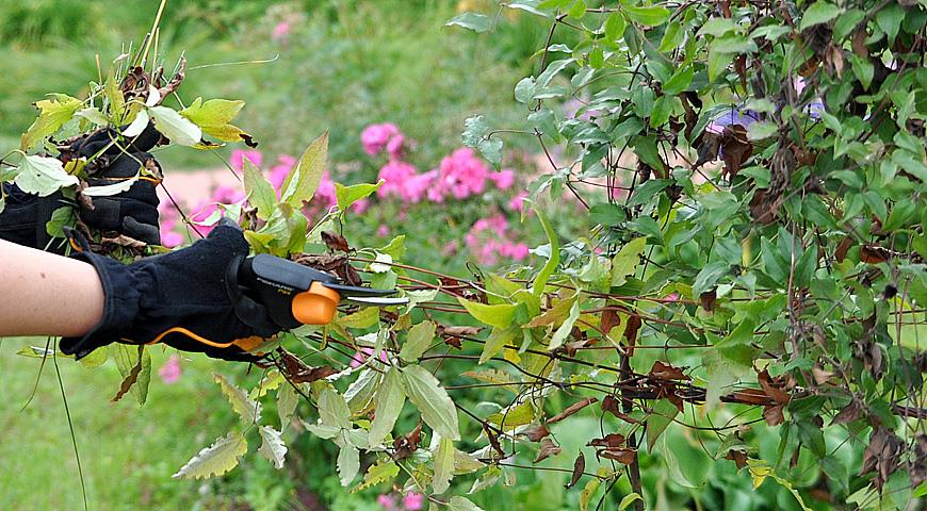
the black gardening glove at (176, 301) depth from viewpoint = 113.1cm.
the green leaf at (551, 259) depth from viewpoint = 109.1cm.
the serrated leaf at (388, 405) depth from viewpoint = 115.3cm.
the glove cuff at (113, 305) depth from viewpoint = 110.6cm.
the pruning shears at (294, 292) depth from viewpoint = 110.0cm.
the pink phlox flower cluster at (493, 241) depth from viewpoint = 255.7cm.
